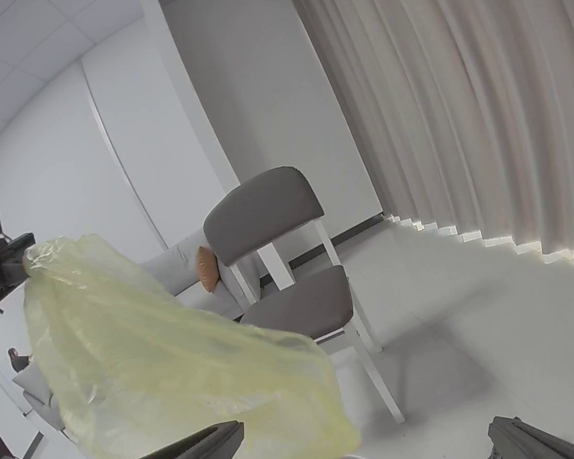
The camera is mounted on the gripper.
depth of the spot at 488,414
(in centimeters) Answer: Relative to the camera, the spot at 488,414 sits at a depth of 46.8 centimeters.
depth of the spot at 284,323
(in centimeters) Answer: Relative to the camera, the spot at 284,323 sits at a depth of 66.3 centimeters.
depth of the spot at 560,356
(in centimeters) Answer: Relative to the camera, the spot at 560,356 sits at a depth of 46.1 centimeters.
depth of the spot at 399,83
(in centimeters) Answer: Relative to the camera, the spot at 399,83 sits at a depth of 153.7 centimeters.
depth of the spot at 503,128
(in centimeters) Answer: Relative to the camera, the spot at 503,128 sits at a depth of 94.2 centimeters.
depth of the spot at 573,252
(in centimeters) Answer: Relative to the camera, the spot at 573,252 sits at a depth of 73.9 centimeters.
